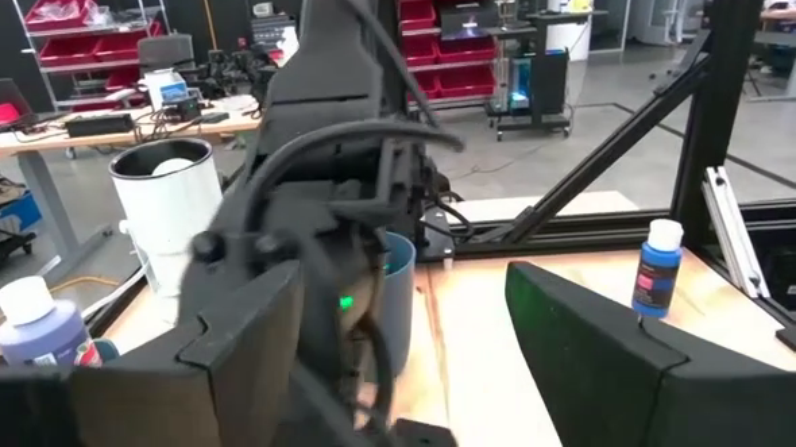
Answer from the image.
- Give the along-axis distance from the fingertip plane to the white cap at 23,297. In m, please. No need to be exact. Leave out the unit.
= 0.16
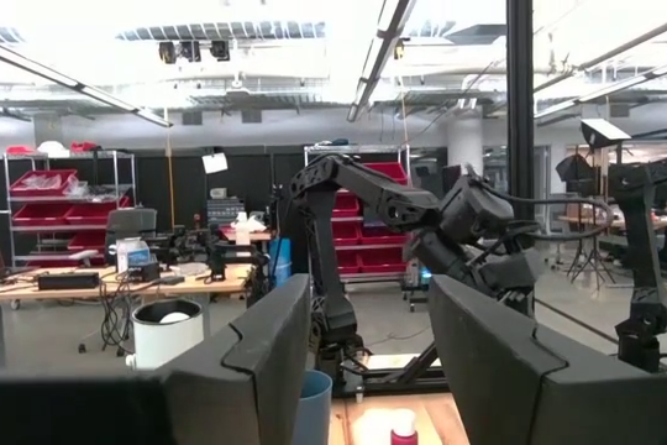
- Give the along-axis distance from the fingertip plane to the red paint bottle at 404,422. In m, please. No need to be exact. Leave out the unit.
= 0.28
